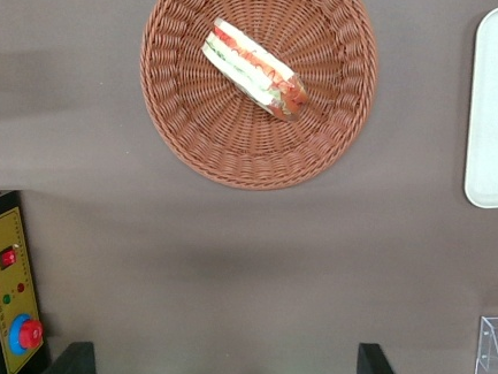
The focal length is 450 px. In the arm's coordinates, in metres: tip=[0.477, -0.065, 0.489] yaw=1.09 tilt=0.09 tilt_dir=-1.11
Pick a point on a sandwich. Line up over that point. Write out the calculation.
Sandwich: pixel (257, 68)
Where the gripper would land: (270, 165)
Error right in the picture: about -0.011 m
Error up in the picture: about 0.121 m
Picture right, in the arm's axes = (cos(yaw), sin(yaw)) = (cos(1.09), sin(1.09)) = (0.462, 0.887)
Picture up, in the arm's axes = (-sin(yaw), cos(yaw)) = (-0.887, 0.462)
Move = error right * picture right + error up * picture up = -0.011 * (0.462, 0.887) + 0.121 * (-0.887, 0.462) = (-0.112, 0.046) m
New position = tip + move = (0.477, -0.065) + (-0.112, 0.046) = (0.365, -0.019) m
Length of the move = sqrt((-0.112)^2 + 0.046^2) = 0.121 m
Lined up to begin with (within 0.02 m)? 0.121 >= 0.02, so no
